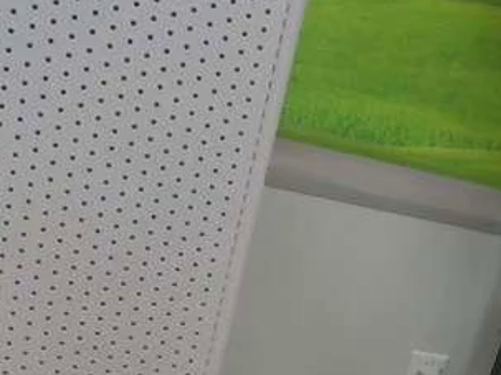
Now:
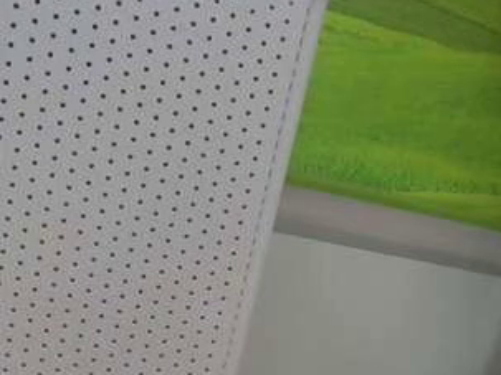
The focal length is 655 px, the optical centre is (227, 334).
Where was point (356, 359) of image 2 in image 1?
[350, 318]
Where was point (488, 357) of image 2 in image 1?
[482, 317]
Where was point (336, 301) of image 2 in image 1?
[330, 258]
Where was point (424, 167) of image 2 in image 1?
[418, 121]
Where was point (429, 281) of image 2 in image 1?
[423, 239]
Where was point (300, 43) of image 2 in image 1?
out of view
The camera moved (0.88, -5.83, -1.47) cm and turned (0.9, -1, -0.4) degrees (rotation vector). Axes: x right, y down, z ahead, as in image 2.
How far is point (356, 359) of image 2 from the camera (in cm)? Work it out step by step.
Same point in image 1: (350, 318)
Lens distortion: small
Corrected for the turn = (350, 318) rotated by (-0.9, 1, 0.4) degrees = (362, 329)
Disparity in y = 329 - 359 = -30 px
Pixels from centre = 329 - 334 = -5 px
Depth = (focal length * move down - pixels from centre * move ahead) / disparity = (655 * (-5.83) - (-5) * (-1.47)) / (-30) = (-3818.65 - 7.35) / (-30) = -3826 / (-30) = 127.5 cm
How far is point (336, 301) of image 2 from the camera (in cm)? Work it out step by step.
Same point in image 1: (330, 258)
Lens distortion: small
Corrected for the turn = (330, 258) rotated by (-0.9, 1, 0.4) degrees = (342, 269)
Disparity in y = 269 - 301 = -32 px
Pixels from centre = 269 - 334 = -65 px
Depth = (focal length * move down - pixels from centre * move ahead) / disparity = (655 * (-5.83) - (-65) * (-1.47)) / (-32) = (-3818.65 - 95.55) / (-32) = -3914.2 / (-32) = 122.3 cm
